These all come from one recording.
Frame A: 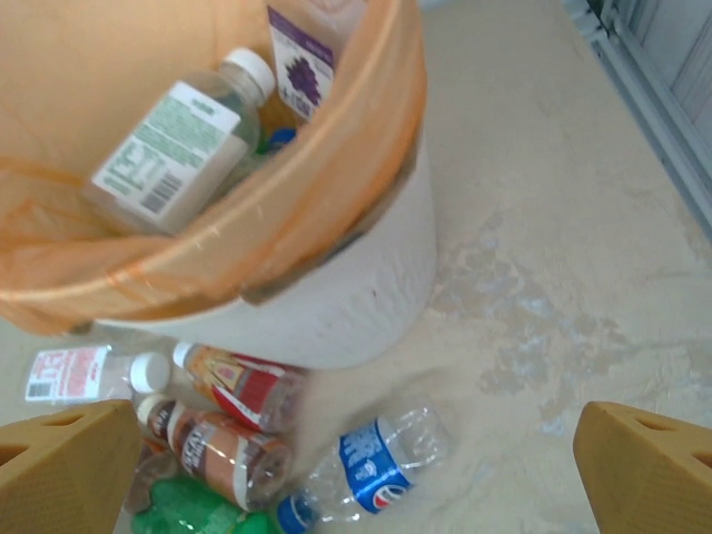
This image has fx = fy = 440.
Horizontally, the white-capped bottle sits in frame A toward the left.
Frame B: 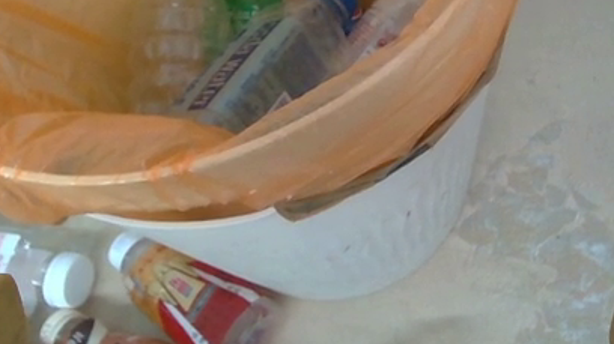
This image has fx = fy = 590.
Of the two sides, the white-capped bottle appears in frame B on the left.
